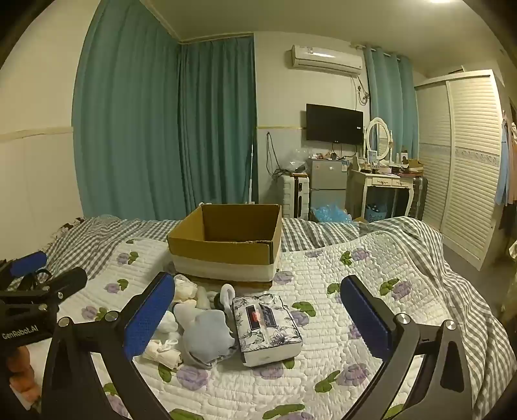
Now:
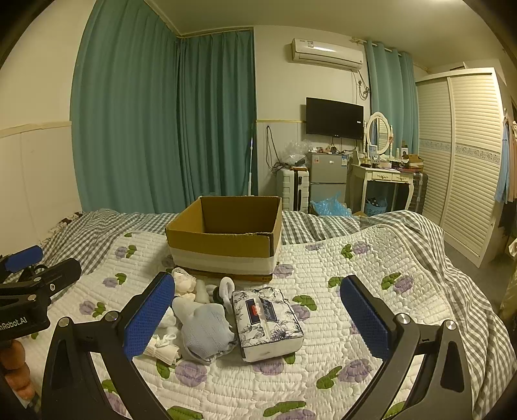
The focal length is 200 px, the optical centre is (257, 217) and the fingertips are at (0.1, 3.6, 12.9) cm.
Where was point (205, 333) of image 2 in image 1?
[206, 338]
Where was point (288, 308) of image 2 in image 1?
[287, 314]
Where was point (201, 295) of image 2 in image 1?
[202, 301]
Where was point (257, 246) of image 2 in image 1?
[257, 254]
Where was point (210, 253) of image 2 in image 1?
[211, 260]
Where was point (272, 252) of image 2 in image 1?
[272, 260]
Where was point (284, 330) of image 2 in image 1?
[283, 336]
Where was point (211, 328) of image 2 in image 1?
[212, 334]
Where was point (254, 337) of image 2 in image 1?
[254, 342]
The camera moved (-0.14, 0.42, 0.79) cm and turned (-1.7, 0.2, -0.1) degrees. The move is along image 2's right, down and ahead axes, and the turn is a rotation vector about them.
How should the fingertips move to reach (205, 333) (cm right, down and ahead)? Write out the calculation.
Same point in image 1: (206, 338)
Lens distortion: too large to triangulate
Estimated depth ≈ 22.2 cm
Right of the camera ≈ -6.9 cm
Down from the camera ≈ 15.1 cm
From the fingertips = (right, down, depth) - fingertips = (-6.9, 15.1, 22.2) - (0.1, 3.6, 12.9) = (-7.0, 11.5, 9.3) cm
Is that point where the fingertips would close? no
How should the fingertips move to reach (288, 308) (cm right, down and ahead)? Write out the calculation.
Same point in image 1: (287, 314)
Lens distortion: small
Without the rotation = (287, 314) rotated by (1.7, -0.2, 0.1) degrees = (286, 307)
Parallax in x = 286 - 288 = -2 px, too small to triangulate
Estimated depth ≈ 27.0 cm
Right of the camera ≈ 4.6 cm
Down from the camera ≈ 13.4 cm
From the fingertips = (right, down, depth) - fingertips = (4.6, 13.4, 27.0) - (0.1, 3.6, 12.9) = (4.5, 9.8, 14.1) cm
Is that point where the fingertips would close? no
